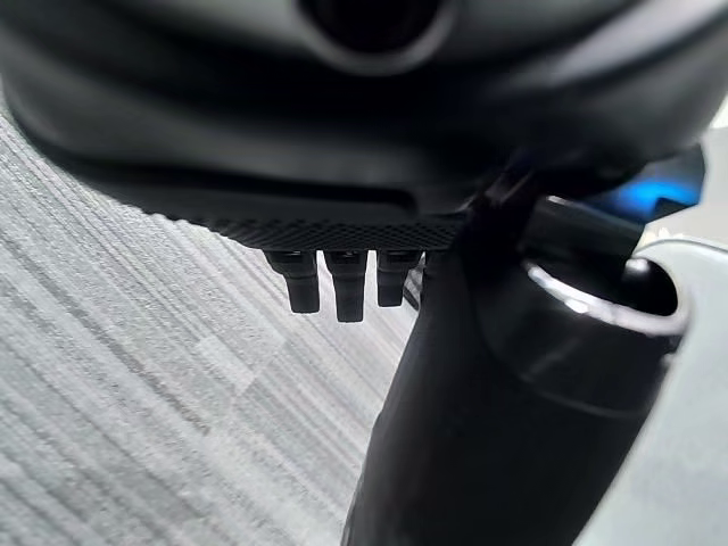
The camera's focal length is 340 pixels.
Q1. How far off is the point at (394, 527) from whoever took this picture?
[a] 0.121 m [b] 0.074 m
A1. [b]

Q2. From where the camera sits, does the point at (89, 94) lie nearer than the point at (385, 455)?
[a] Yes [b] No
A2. [a]

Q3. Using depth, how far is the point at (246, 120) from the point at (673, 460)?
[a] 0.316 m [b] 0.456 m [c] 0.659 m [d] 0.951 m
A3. [b]

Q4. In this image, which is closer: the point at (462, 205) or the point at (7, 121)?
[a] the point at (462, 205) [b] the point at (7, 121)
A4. [a]

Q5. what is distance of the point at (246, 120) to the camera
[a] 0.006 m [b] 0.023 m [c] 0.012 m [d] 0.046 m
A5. [d]

